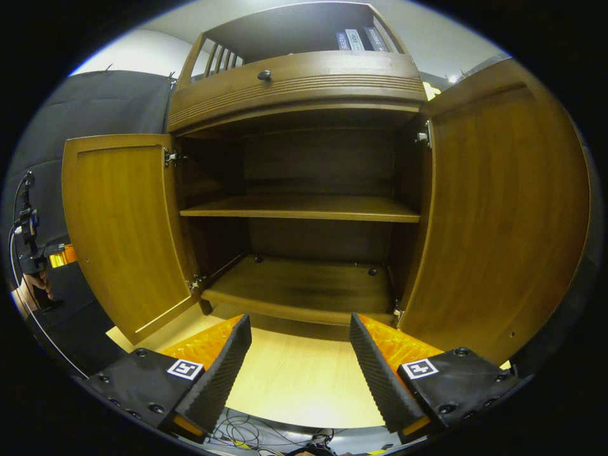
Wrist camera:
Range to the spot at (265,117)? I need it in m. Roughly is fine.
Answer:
That's 0.33 m.
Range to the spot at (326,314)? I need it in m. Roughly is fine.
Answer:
That's 0.45 m.
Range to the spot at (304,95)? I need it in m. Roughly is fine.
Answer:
That's 0.27 m.
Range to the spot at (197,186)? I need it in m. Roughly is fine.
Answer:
That's 0.47 m.
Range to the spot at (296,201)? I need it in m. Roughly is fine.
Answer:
That's 0.47 m.
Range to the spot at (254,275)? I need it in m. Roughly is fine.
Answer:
That's 0.62 m.
